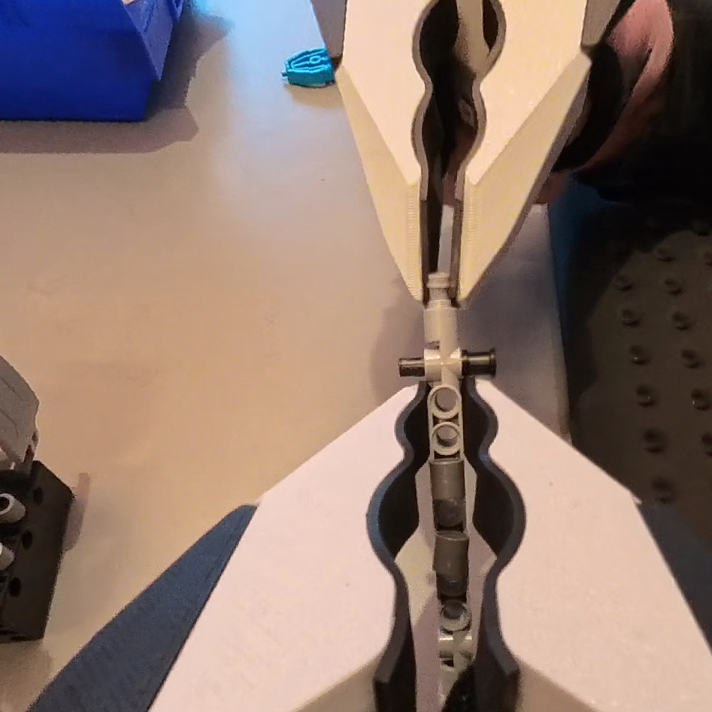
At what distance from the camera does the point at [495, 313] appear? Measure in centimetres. 29.2 centimetres.
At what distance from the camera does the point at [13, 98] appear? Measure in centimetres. 38.6 centimetres.
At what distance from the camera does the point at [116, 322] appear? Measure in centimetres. 30.1 centimetres.
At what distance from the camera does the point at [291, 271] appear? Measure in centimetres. 31.6 centimetres.
